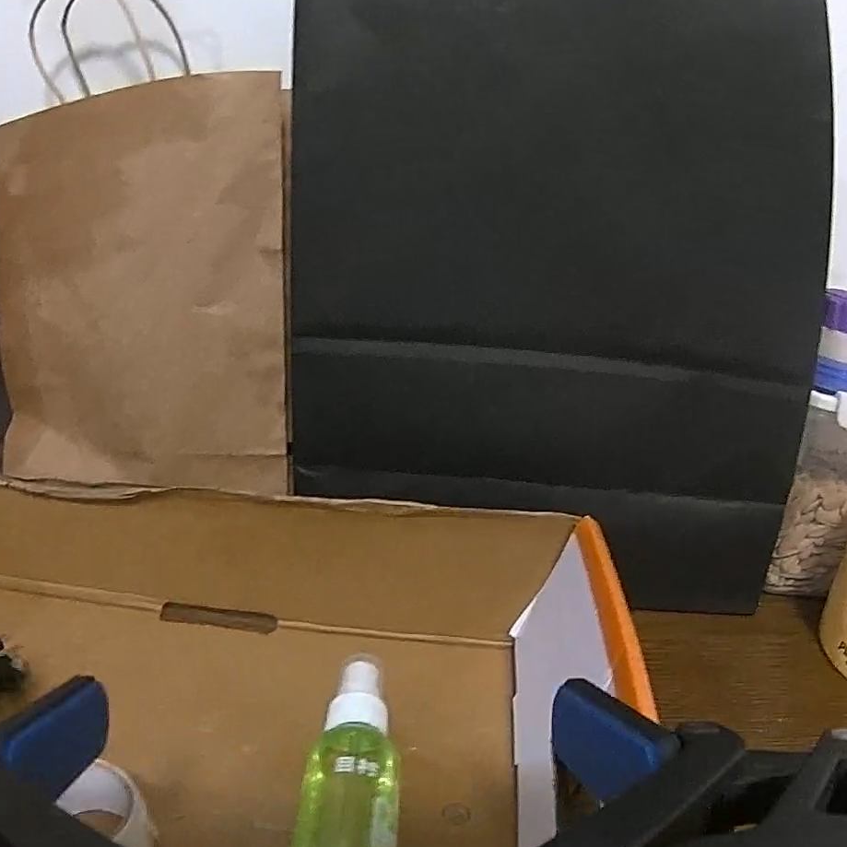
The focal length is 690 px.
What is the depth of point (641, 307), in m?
0.271
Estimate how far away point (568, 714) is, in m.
0.126
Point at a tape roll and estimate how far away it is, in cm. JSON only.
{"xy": [102, 790], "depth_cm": 20.2}
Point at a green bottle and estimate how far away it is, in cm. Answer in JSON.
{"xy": [348, 790], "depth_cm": 20.0}
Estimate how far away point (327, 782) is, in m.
0.204
